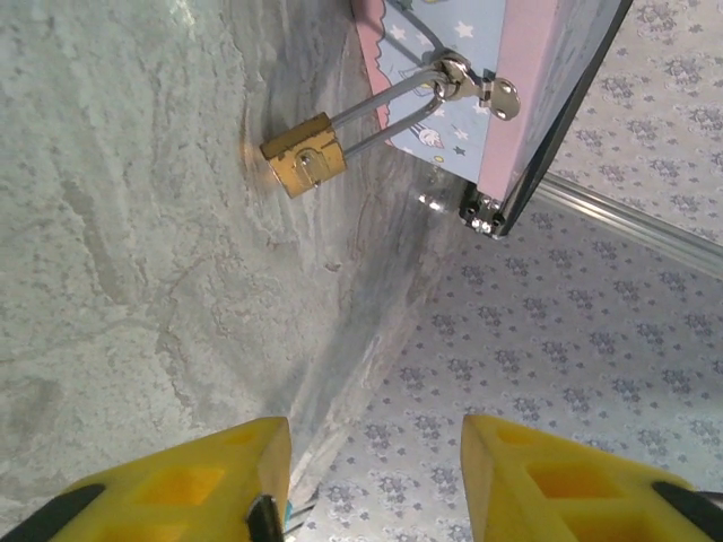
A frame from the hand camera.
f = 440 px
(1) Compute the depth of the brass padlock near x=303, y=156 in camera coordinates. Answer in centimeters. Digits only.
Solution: 15.4
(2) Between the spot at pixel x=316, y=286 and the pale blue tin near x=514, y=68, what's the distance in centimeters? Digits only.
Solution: 16.6
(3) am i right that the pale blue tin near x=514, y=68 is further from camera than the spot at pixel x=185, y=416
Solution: no
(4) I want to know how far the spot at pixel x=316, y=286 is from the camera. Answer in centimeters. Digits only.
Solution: 26.8
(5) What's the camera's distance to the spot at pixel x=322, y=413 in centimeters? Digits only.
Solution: 44.9
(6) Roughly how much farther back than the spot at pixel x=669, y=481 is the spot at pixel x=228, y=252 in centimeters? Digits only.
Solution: 10.9
